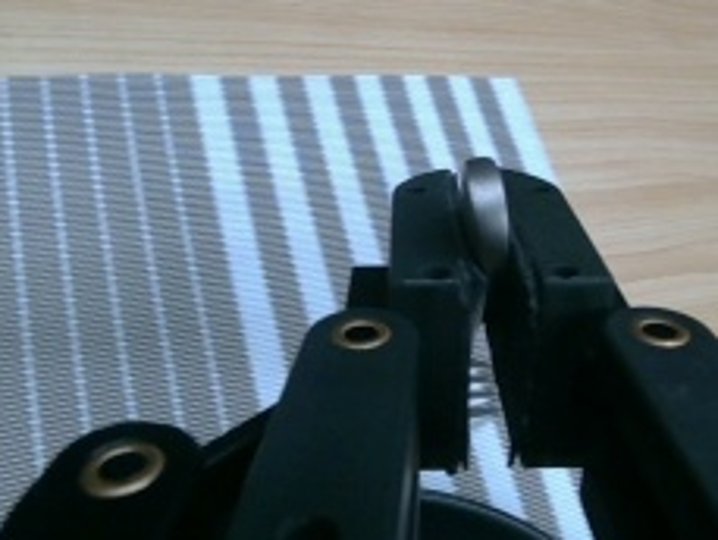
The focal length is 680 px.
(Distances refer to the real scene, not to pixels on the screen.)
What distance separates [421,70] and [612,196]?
0.106 meters

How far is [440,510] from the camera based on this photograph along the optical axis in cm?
19.9

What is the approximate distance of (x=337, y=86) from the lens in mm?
288

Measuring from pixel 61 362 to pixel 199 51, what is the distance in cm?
13.3

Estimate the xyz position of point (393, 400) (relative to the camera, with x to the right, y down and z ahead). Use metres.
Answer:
(0.004, 0.013, 0.067)

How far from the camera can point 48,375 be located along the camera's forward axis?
8.37 inches

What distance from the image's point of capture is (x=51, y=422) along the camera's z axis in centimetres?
20.7

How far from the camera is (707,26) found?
388mm

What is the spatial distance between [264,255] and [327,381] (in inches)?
7.07

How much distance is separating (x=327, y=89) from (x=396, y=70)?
0.036 metres

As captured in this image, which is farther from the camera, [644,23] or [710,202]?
[644,23]

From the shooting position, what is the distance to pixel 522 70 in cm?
32.5

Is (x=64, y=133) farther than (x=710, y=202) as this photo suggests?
No

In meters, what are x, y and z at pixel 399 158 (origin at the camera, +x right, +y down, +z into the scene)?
(0.017, -0.046, 0.282)

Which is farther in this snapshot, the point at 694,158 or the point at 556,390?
the point at 694,158

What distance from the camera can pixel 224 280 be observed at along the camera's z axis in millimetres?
239

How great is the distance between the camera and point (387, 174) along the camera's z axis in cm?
27.6

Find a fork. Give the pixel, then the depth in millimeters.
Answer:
(484, 211), 93 millimeters
